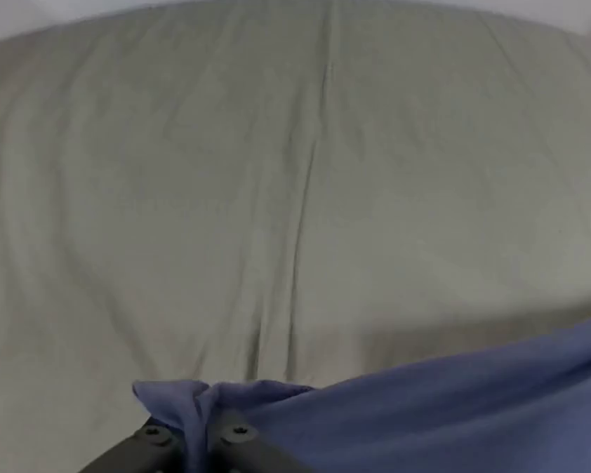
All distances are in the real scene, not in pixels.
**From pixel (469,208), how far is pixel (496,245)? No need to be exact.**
40 millimeters

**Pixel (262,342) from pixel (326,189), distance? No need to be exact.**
141 millimeters

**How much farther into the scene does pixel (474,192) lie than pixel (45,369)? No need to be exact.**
126 millimeters

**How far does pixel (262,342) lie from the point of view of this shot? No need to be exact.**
242 millimeters

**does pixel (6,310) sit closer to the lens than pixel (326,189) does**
yes

